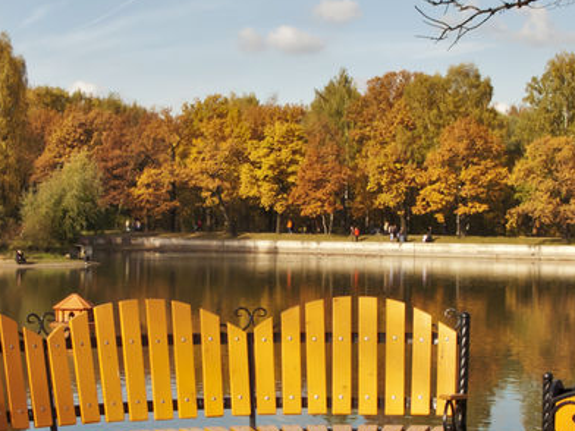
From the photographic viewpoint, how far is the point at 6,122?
68.5 meters

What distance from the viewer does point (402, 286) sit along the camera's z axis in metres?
41.7

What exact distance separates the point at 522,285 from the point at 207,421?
30.6 metres

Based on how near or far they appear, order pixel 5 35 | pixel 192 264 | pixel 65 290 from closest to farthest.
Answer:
pixel 65 290 < pixel 192 264 < pixel 5 35

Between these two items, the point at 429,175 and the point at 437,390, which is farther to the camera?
the point at 429,175

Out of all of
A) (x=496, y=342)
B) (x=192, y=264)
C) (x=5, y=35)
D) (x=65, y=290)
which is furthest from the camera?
(x=5, y=35)

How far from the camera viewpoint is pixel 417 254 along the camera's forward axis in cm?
6869

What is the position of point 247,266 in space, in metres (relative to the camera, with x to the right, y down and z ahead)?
(-2.18, 2.76, 57.88)

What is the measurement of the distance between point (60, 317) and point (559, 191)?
61701 mm

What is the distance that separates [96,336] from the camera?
6.55 metres

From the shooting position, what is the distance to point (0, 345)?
6.32 meters

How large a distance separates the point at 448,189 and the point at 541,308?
43.7 metres

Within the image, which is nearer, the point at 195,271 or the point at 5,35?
the point at 195,271

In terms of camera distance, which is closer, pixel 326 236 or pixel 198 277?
pixel 198 277

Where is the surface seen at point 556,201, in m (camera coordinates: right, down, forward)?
(18.46, -0.95, 72.30)

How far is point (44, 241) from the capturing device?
5910 cm

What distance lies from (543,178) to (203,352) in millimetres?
69061

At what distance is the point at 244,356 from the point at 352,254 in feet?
206

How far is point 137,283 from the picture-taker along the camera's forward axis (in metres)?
42.7

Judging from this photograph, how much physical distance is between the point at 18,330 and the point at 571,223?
233 feet

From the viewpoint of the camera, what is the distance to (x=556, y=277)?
160 ft

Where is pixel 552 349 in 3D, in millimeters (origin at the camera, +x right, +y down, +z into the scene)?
(5785, 2933, 23032)

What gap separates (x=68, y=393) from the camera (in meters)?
6.47
